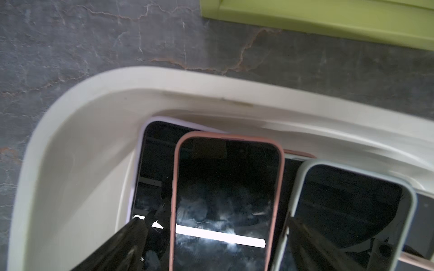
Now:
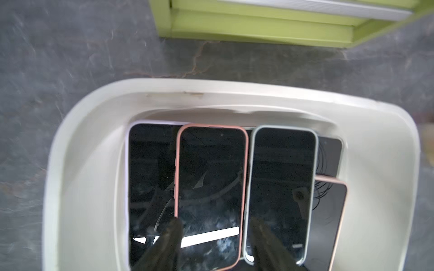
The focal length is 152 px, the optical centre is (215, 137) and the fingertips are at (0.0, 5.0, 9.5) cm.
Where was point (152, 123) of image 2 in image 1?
[174, 123]
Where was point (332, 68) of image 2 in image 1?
out of view
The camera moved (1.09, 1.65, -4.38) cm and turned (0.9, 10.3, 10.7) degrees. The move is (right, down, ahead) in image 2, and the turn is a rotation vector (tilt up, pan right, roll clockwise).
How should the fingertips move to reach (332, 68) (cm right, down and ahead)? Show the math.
Match in image 1: out of view, so can't triangulate
Depth ≈ 22.7 cm
Right of the camera ≈ 17.5 cm
Down from the camera ≈ -9.6 cm
Offset = (right, down, depth) - fingertips = (17.5, -9.6, 22.7) - (0.0, 5.0, 9.5) = (17.5, -14.6, 13.2) cm
Between the fingers? no
